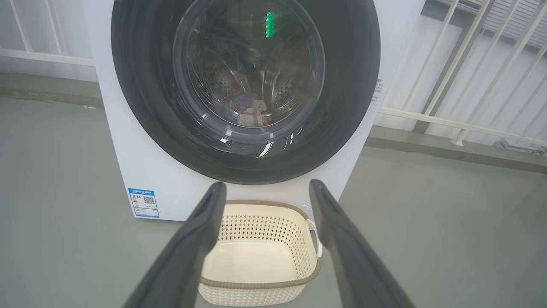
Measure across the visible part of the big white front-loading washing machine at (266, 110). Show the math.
True size ≈ 56.8 cm
Endpoints: (105, 110), (377, 110)
Apparent size = 377 − 105 = 272 px
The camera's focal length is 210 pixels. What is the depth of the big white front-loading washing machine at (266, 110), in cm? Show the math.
Distance = focal length × true size ÷ apparent size = 210 × 56.8 ÷ 272 = 43.9 cm
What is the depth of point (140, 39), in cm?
33.3
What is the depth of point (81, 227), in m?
0.55
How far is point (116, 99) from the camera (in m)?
0.40
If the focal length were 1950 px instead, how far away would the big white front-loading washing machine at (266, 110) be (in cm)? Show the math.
Distance = focal length × true size ÷ apparent size = 1950 × 56.8 ÷ 272 = 407.2 cm
